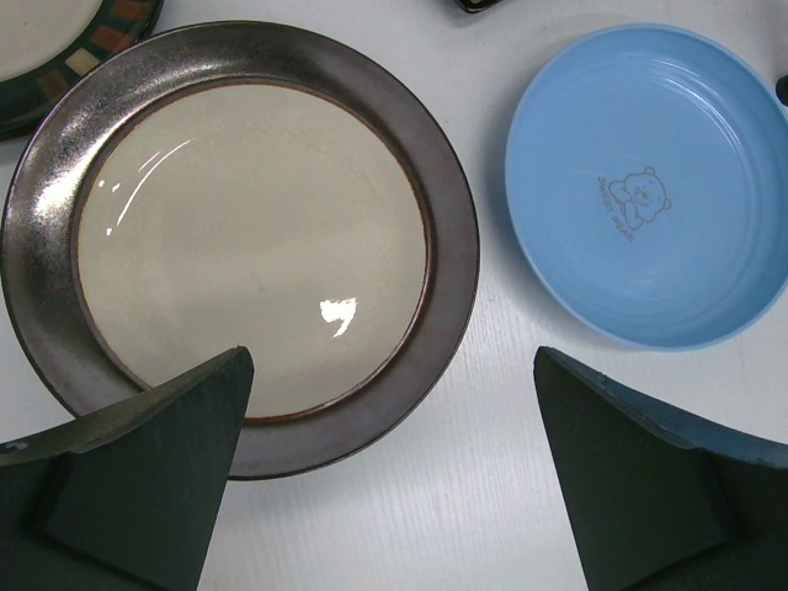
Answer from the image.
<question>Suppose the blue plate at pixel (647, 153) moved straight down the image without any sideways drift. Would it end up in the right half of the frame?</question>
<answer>yes</answer>
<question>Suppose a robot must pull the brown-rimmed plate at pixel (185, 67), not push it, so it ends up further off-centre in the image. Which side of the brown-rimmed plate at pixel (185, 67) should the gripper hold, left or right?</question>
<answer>left</answer>
